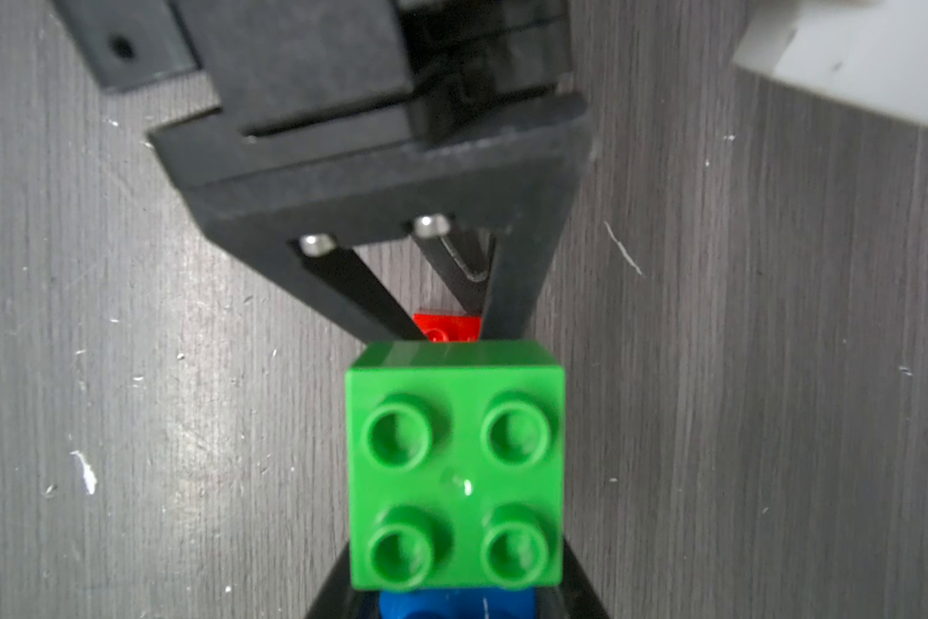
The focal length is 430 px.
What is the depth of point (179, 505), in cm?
15.9
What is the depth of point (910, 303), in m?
0.168
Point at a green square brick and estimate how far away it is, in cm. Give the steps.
Position in the image: (454, 411)
Endpoints: (348, 467), (562, 462)
Size in the image = sqrt((562 - 348)^2 + (467 - 462)^2) = 214 px
Actual size: about 3.3 cm
Depth = focal length * actual size / size in the image = 430 * 3.3 / 214 = 6.6 cm
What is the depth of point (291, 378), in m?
0.159
